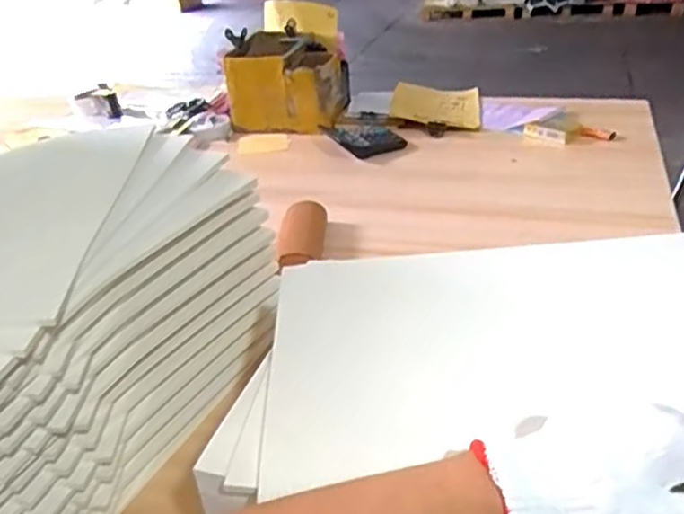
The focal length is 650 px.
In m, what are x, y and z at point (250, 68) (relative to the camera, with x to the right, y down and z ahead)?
(-0.184, -0.380, 1.313)

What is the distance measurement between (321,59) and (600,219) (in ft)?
2.231

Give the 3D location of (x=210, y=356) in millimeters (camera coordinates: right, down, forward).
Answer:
(-133, 100, 655)

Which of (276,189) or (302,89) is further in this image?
(302,89)

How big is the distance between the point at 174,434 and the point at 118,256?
0.207m

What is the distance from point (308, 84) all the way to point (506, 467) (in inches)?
42.96

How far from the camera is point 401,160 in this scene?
1185 mm

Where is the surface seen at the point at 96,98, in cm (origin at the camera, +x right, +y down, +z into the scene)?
(-55.7, -35.9, 147.6)

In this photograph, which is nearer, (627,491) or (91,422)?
(627,491)

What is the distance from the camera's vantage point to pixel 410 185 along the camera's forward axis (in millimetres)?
1116

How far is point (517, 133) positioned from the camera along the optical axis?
124.2 cm

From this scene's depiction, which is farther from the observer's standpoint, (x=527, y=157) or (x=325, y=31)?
(x=325, y=31)

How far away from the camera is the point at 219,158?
2.265ft

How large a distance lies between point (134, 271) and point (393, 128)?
87.2 centimetres

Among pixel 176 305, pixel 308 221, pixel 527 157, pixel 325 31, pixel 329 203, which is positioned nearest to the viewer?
pixel 176 305

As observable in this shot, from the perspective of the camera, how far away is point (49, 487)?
0.488 m

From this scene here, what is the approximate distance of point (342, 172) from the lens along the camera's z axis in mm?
1155

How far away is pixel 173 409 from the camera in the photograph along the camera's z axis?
2.029 feet

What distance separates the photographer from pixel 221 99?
4.904 feet

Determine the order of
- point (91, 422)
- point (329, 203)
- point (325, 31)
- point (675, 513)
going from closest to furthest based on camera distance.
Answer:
1. point (675, 513)
2. point (91, 422)
3. point (329, 203)
4. point (325, 31)

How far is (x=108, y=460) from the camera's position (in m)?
0.528

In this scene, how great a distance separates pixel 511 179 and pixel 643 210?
0.227 m

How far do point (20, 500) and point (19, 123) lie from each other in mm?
1199
